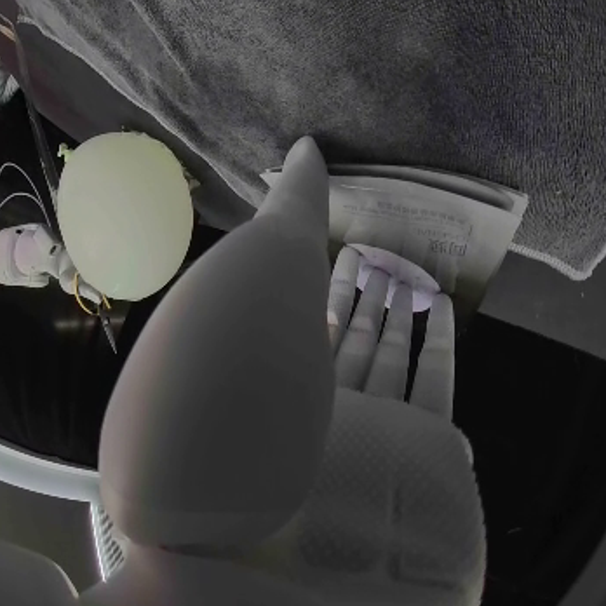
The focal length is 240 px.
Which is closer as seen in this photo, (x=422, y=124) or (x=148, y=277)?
(x=422, y=124)

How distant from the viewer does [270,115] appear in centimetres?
11.7

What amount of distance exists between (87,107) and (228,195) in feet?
0.847

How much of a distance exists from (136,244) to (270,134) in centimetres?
17.3

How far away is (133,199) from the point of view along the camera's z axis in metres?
0.185

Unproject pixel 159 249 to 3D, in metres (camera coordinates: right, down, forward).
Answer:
(-0.154, -0.043, 0.219)

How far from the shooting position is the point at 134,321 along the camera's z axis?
1185mm

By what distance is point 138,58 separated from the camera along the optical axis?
95mm

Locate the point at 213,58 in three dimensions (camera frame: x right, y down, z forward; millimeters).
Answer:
(-44, -102, 89)

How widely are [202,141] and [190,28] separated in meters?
0.107

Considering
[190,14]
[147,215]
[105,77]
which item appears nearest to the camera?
[190,14]

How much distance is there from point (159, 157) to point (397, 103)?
9.25 inches

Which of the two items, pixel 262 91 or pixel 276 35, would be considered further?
pixel 262 91

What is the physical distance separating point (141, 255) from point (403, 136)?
0.248 meters

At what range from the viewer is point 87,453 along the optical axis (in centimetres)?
111.1

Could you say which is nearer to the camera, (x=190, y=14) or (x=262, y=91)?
(x=190, y=14)

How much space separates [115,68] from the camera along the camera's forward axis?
10.2 centimetres

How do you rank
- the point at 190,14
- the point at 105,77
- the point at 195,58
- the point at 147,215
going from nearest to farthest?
1. the point at 190,14
2. the point at 195,58
3. the point at 105,77
4. the point at 147,215

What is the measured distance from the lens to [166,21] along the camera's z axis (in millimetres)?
69

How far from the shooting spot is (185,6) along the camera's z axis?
0.061m

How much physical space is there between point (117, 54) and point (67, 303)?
4.558 feet

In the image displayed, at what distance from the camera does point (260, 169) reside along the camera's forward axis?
0.178 metres

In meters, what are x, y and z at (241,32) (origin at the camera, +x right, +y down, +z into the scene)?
(-0.024, -0.094, 0.072)
